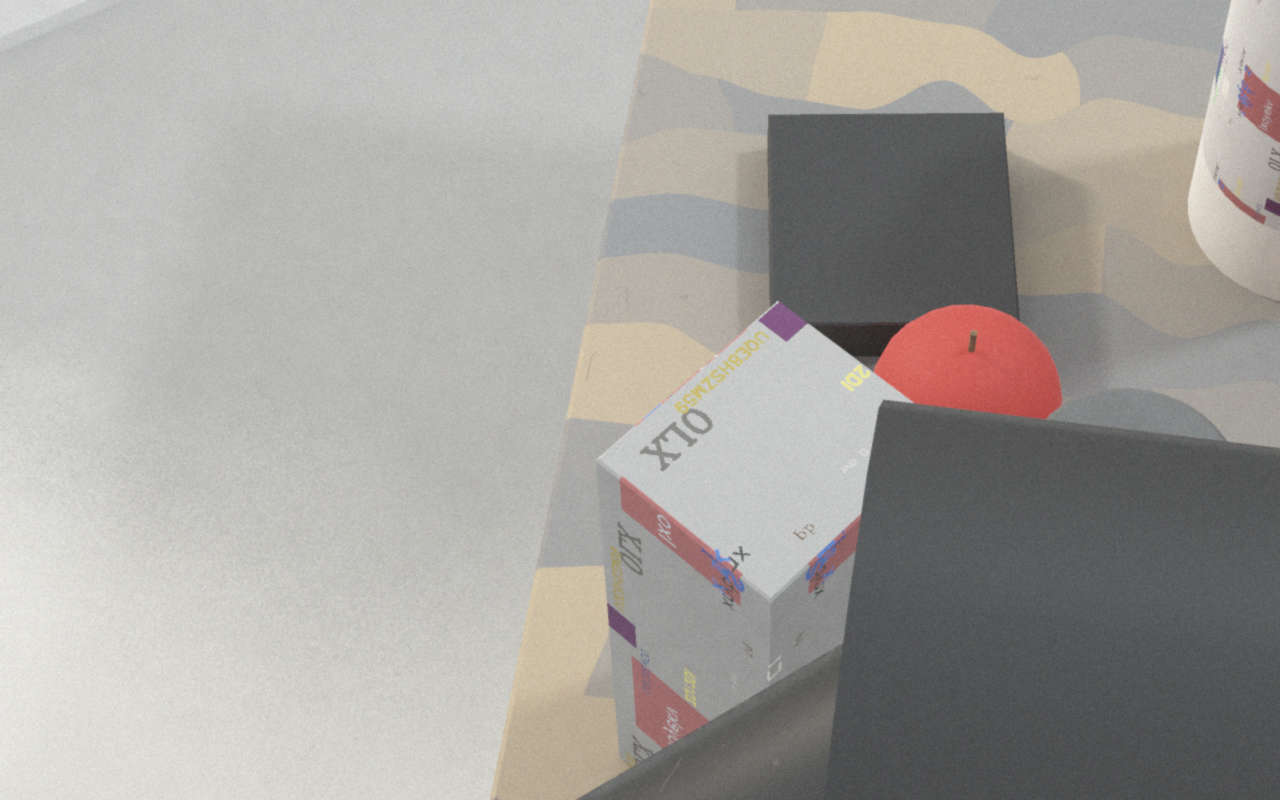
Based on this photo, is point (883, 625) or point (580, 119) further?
point (580, 119)

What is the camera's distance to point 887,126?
1.059 m

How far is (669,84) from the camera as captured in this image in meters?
1.102

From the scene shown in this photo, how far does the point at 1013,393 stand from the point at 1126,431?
511 mm

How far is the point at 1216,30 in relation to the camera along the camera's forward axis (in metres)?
1.110

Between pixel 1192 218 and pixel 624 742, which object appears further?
pixel 1192 218

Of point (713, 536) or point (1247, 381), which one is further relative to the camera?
point (1247, 381)

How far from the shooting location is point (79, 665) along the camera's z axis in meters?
1.781

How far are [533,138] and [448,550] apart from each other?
0.356 m

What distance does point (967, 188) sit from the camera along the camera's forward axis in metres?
1.041

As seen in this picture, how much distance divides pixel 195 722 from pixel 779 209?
84.2 centimetres

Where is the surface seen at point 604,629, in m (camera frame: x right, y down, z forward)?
(-0.013, 0.081, 0.963)

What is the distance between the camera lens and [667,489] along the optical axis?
77.1 cm

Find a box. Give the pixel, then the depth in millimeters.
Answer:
(888,220), 1033 millimeters

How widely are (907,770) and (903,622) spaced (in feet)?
0.070

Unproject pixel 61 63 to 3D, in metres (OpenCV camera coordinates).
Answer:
(-0.439, -0.255, 2.071)

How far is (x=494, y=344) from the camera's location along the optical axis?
1.914 metres

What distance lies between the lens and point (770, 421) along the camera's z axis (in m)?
0.783
